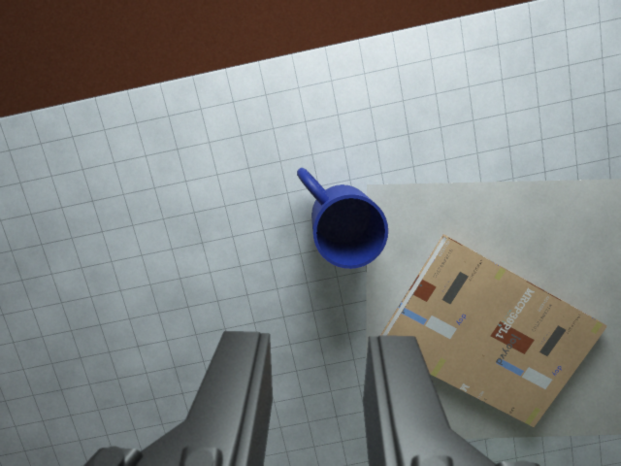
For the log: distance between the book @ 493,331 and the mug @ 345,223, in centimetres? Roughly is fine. 20 centimetres
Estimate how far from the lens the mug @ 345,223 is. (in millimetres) 468 millimetres
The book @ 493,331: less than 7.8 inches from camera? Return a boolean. false
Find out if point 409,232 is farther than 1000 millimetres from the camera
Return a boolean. false
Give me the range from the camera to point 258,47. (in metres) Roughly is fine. 1.26 metres
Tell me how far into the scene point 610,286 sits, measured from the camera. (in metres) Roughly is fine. 0.49 metres
